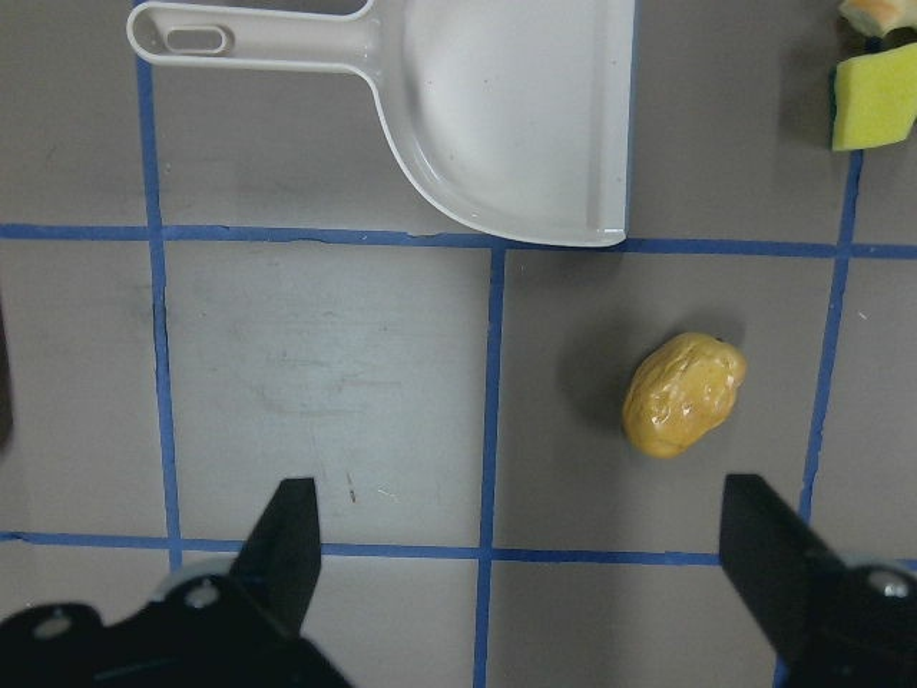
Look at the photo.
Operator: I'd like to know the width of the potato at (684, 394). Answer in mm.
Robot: ~64 mm.
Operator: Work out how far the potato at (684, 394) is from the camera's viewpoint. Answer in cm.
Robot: ~44.2 cm.
